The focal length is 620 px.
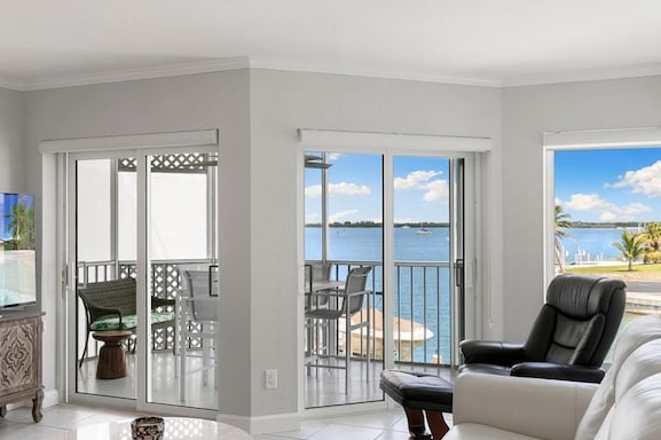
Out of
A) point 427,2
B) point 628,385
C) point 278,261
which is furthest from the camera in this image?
point 278,261

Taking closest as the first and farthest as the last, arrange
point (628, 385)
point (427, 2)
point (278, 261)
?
1. point (628, 385)
2. point (427, 2)
3. point (278, 261)

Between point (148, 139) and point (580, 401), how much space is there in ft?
11.1

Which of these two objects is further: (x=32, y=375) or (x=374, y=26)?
(x=32, y=375)

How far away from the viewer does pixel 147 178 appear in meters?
4.75

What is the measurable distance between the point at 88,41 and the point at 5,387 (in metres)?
2.43

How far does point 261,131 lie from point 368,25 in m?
1.12

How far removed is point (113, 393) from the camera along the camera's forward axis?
4902 mm

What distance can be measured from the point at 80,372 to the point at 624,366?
420 centimetres

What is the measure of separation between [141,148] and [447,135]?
233 centimetres

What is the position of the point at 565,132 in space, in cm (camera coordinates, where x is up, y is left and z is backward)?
(66, -178, -472)

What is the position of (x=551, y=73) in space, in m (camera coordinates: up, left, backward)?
(1.10, -1.67, -4.70)

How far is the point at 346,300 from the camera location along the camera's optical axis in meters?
4.76

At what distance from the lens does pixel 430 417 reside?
358cm

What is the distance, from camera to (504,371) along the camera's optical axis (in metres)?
3.88

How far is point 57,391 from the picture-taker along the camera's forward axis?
4985 millimetres

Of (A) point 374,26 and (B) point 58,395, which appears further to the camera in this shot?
(B) point 58,395

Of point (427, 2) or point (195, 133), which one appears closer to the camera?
point (427, 2)

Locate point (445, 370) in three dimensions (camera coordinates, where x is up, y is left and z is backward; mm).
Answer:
(-1205, -916, -4977)

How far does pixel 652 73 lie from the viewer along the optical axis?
14.8ft

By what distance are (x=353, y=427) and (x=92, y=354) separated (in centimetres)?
223

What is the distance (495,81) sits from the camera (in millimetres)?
4838

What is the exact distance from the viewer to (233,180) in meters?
4.36
